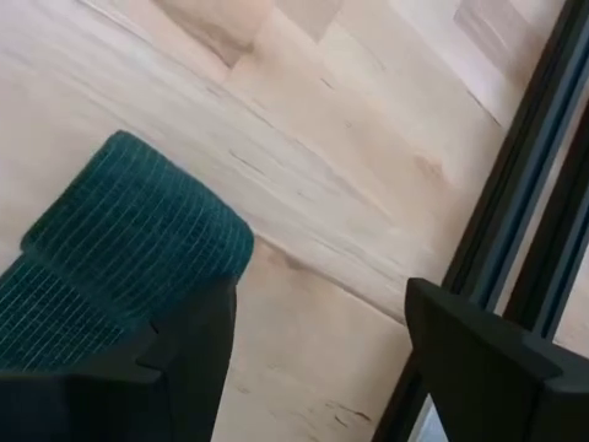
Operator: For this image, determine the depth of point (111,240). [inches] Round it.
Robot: 4 inches
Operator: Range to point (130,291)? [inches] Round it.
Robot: 4 inches
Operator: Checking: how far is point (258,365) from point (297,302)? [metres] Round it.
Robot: 0.03 metres
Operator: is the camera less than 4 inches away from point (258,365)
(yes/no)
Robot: No
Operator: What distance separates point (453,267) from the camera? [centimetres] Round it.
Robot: 21 centimetres
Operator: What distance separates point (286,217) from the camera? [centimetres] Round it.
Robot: 17 centimetres
